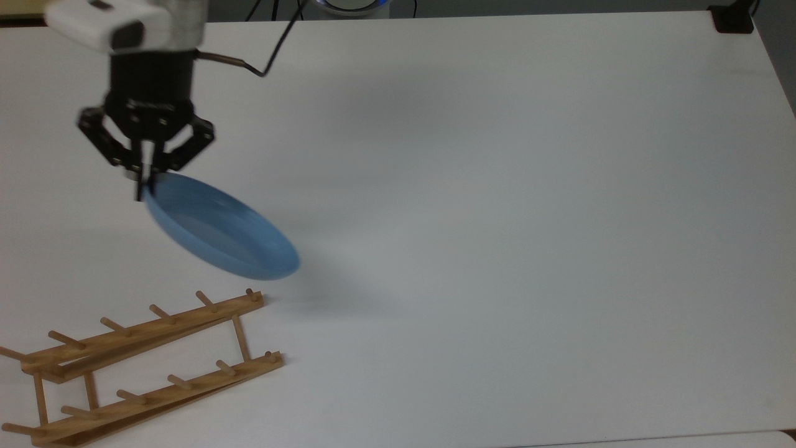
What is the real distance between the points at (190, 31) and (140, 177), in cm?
17.2
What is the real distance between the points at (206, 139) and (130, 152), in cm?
7.4
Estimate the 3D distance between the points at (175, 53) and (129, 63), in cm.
4.1
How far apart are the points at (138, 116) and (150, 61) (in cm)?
6.6
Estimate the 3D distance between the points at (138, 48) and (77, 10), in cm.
7.6
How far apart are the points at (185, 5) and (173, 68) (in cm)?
5.9
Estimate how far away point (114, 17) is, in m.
0.436
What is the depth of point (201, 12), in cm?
49.7
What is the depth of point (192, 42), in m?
0.503
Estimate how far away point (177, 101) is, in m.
0.531
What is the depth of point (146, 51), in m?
0.498
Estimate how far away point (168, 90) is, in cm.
51.6
